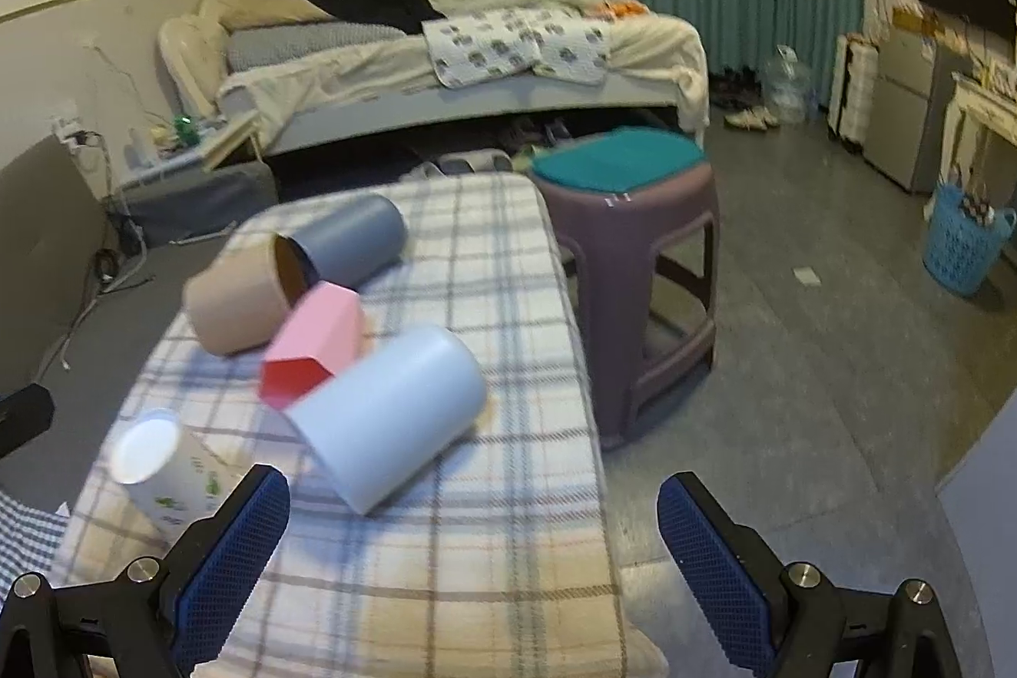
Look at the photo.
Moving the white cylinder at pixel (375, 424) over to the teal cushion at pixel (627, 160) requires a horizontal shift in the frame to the right.
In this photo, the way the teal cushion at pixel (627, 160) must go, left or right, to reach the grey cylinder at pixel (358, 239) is left.
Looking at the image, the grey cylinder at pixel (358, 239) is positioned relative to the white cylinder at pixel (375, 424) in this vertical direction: up.
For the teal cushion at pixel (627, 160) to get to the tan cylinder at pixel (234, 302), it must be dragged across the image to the left.
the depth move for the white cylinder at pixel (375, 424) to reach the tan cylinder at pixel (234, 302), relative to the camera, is farther
